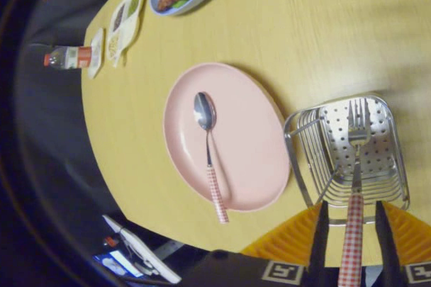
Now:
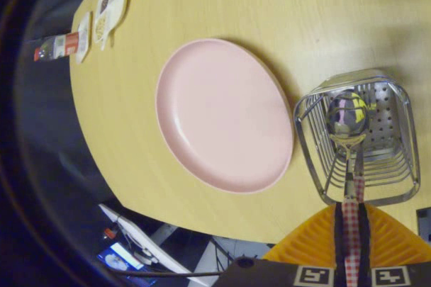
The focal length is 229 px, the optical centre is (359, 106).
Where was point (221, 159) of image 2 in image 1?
[224, 178]
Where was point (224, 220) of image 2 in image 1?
[224, 237]
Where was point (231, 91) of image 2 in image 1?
[234, 114]
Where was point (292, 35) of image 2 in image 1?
[291, 61]
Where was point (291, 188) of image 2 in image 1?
[288, 207]
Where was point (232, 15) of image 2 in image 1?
[236, 42]
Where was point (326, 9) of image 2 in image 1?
[323, 36]
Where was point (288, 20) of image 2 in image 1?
[288, 47]
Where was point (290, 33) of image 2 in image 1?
[290, 59]
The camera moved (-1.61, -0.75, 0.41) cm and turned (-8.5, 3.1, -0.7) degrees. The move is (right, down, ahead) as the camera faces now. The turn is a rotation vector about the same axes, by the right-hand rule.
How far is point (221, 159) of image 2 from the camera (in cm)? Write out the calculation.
Match in image 1: (224, 178)
Lens distortion: too large to triangulate
Estimated depth ≈ 24.7 cm
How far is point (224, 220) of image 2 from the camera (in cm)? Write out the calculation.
Match in image 1: (224, 237)
Lens distortion: too large to triangulate
Estimated depth ≈ 27.7 cm
